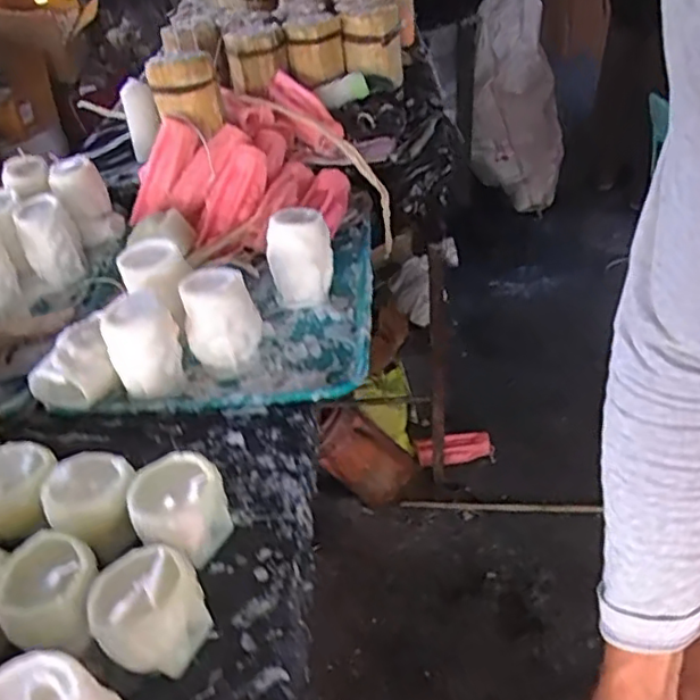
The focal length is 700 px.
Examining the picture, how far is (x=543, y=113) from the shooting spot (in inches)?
88.08

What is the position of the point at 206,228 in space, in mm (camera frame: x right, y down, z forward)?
(-186, -156, 898)

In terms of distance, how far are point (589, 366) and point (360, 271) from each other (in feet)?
3.04

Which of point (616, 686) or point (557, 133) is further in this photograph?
point (557, 133)

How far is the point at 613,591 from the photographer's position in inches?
19.10

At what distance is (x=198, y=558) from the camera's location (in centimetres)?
56.6

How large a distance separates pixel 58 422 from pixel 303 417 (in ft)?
0.82

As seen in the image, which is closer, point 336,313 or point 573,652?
point 336,313

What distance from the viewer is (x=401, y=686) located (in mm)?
1152

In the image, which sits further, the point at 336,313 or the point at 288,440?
the point at 336,313

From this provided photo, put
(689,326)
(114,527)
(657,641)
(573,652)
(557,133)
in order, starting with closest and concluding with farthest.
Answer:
(689,326), (657,641), (114,527), (573,652), (557,133)

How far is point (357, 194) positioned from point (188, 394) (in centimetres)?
40.6

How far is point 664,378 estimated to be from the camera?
17.13 inches

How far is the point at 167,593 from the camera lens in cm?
47.2

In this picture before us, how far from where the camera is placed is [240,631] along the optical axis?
0.52 m

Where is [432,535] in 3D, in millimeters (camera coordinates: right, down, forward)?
(157, 355, 1350)

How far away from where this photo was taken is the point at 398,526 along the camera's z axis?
1.36 metres

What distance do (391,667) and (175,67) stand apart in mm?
984

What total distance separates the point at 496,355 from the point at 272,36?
0.94 meters

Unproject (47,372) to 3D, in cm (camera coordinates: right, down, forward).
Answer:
(-29.3, 2.1, 67.0)

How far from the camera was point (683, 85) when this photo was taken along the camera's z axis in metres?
0.30

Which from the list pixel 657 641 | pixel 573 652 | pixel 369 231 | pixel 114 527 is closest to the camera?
pixel 657 641

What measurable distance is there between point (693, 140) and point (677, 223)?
0.06 metres
